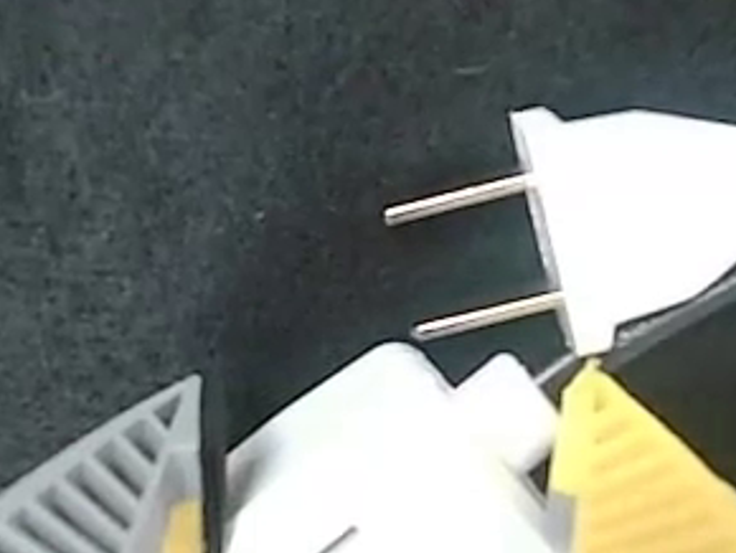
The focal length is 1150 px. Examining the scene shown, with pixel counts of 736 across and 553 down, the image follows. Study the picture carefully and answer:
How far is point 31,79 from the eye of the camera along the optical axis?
120 millimetres

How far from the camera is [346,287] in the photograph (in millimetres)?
128

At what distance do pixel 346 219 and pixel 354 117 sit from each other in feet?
0.037

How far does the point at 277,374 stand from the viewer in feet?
0.429

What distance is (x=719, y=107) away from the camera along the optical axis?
0.405 feet

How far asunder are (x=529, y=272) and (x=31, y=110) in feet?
0.186

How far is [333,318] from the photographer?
0.129m

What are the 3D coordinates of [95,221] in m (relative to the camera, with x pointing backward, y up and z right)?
(-0.125, 0.006, -0.030)

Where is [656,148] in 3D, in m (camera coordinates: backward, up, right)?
(-0.115, 0.013, 0.028)

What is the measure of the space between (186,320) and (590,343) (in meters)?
0.044

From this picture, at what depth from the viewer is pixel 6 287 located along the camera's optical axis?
0.416ft

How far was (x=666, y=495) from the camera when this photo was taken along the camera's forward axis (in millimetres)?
107

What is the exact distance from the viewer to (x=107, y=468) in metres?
0.110

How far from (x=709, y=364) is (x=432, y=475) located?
3.6 cm

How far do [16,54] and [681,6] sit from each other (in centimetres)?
6.9

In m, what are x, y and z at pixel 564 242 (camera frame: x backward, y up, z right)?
(-0.116, 0.003, 0.019)

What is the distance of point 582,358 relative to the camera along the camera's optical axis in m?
0.128

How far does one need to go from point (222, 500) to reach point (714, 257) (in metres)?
0.055
